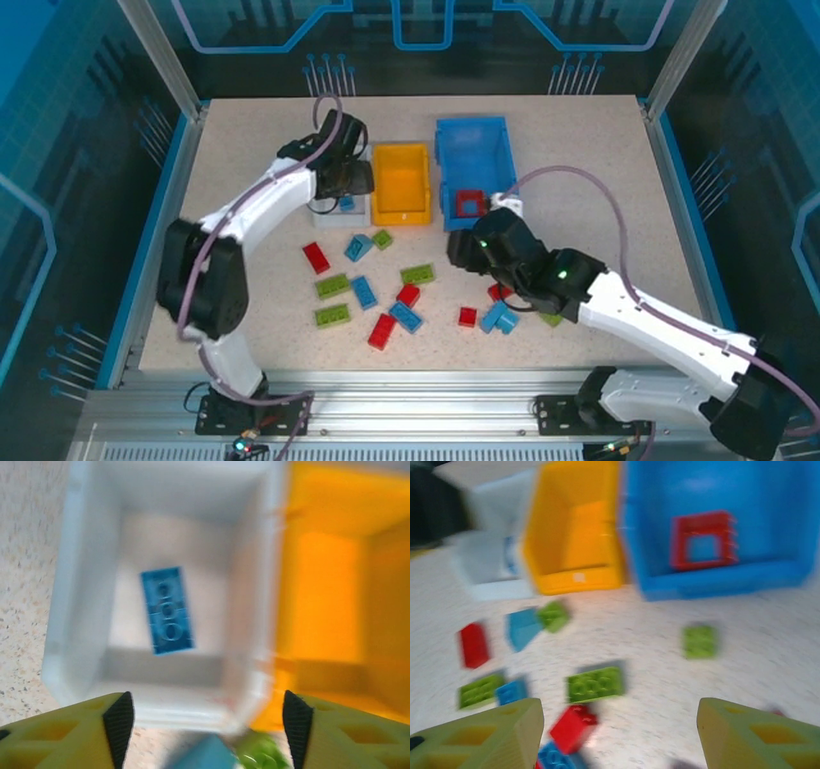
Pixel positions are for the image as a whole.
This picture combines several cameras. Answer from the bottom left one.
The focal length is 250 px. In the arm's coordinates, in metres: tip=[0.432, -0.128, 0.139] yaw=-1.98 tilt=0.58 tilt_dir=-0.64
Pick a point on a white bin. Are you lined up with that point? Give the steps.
White bin: pixel (65, 589)
Going straight down, the gripper lands at: (188, 668)
Gap right in the picture ≈ -0.072 m
Gap up in the picture ≈ 0.052 m
Picture right, in the arm's axes = (cos(yaw), sin(yaw)) = (cos(-1.98), sin(-1.98)) = (-0.398, -0.917)
Picture up, in the arm's axes = (-sin(yaw), cos(yaw)) = (0.917, -0.398)
Move = gap right · picture right + gap up · picture up = -0.072 · (-0.398, -0.917) + 0.052 · (0.917, -0.398) = (0.076, 0.045) m
Target = tip + move = (0.432, -0.128) + (0.076, 0.045) = (0.508, -0.083) m
Length of the move = √(0.076² + 0.045²) = 0.088 m
Lined up (within 0.02 m)? 0.088 ≥ 0.02, so no
